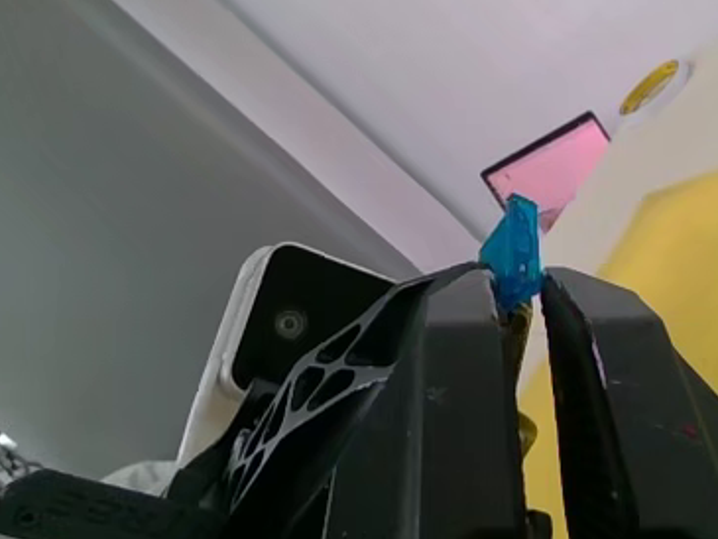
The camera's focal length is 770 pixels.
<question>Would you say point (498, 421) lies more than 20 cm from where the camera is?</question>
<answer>no</answer>
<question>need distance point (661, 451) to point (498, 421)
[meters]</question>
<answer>0.014 m</answer>
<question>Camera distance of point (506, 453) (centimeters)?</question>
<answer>6.4 cm</answer>
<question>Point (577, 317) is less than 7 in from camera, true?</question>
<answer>yes</answer>
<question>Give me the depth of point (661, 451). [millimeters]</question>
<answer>62 mm</answer>
